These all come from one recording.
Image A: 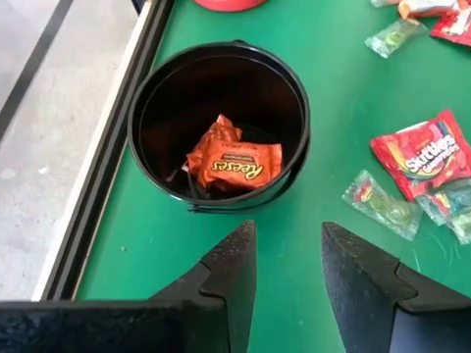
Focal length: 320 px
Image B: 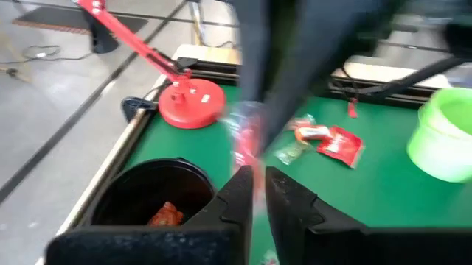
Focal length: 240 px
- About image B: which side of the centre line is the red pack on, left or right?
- right
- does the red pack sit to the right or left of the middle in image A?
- right
